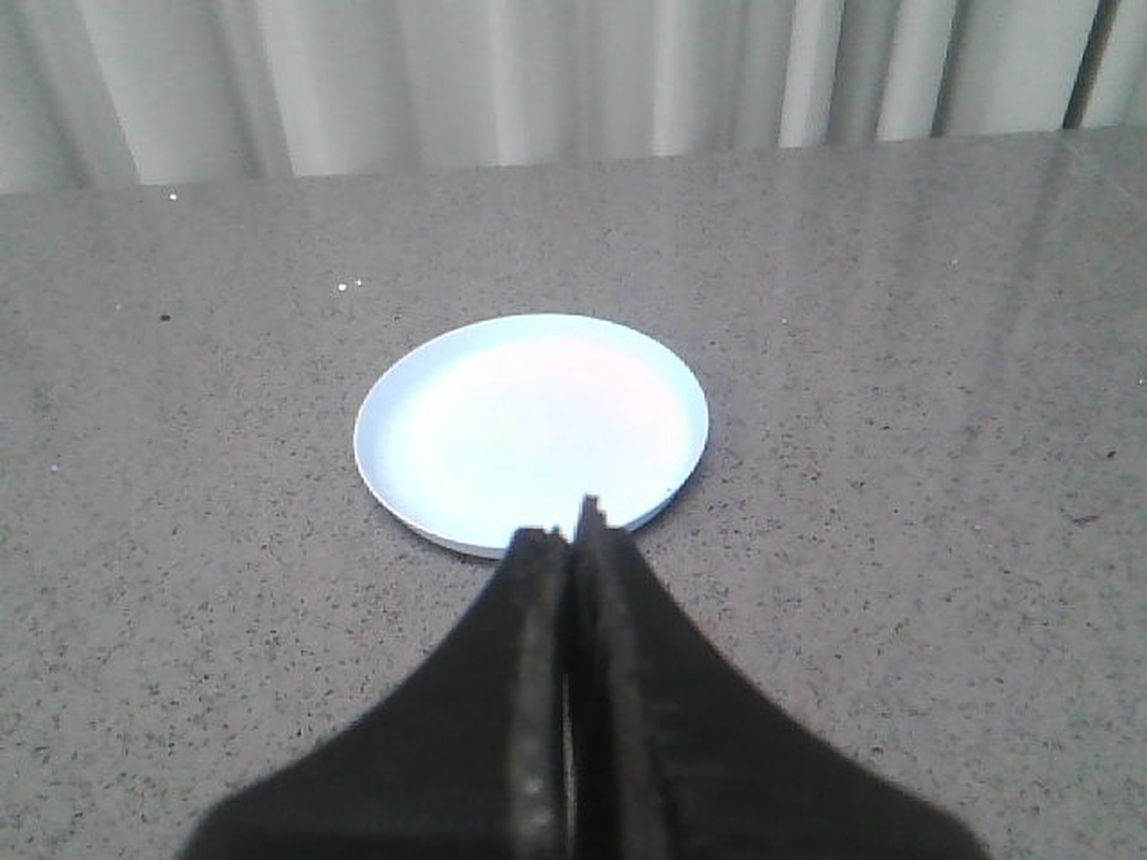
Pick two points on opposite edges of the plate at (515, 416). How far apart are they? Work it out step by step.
Physical size ≈ 18.2 cm
Edges: (359, 465), (703, 395)
Size in the image = √((703 - 359)² + (465 - 395)²) = 351 px
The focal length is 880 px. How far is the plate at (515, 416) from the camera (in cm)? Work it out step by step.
Distance = focal length × physical size / size in the image = 880 × 18.2 / 351 = 45.6 cm
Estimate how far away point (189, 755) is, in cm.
34.3
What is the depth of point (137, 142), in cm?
71.9
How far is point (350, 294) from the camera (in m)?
0.595
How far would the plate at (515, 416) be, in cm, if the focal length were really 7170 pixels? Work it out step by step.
Distance = focal length × physical size / size in the image = 7170 × 18.2 / 351 = 371.8 cm
